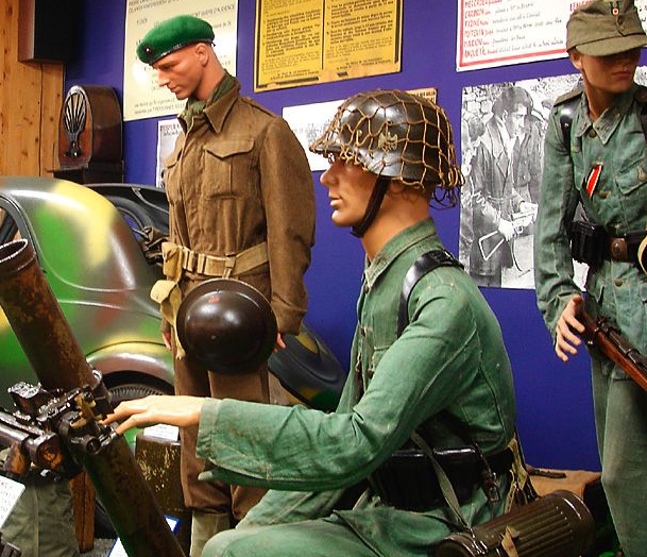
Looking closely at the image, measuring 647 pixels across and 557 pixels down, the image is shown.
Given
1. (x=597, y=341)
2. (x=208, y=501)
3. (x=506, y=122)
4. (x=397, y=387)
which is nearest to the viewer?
(x=397, y=387)

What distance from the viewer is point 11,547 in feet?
8.39

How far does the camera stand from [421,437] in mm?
1998

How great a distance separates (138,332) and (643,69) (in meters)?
2.46

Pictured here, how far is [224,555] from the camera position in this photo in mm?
1857

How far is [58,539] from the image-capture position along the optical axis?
4.02 m

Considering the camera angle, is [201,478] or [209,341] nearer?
[201,478]

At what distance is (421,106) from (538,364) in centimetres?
285

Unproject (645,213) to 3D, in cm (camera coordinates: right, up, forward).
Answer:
(88, 18, 276)

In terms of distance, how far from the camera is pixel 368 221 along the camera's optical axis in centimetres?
215

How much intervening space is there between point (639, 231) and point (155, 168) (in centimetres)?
470

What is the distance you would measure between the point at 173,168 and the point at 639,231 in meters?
1.76

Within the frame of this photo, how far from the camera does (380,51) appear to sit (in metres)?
5.51

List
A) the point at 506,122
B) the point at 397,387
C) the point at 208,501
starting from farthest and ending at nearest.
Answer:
the point at 506,122 > the point at 208,501 > the point at 397,387

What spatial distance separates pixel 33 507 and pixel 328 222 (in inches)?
98.8

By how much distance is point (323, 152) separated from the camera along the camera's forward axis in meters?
2.18

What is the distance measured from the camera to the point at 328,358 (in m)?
4.88

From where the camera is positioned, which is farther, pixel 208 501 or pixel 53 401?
pixel 208 501

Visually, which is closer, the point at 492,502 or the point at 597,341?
the point at 492,502

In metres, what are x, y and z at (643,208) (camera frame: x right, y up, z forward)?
(0.87, 0.19, 2.76)

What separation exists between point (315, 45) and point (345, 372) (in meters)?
1.95

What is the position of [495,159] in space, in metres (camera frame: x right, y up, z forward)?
(0.83, 0.57, 4.88)

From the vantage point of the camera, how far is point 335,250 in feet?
19.1
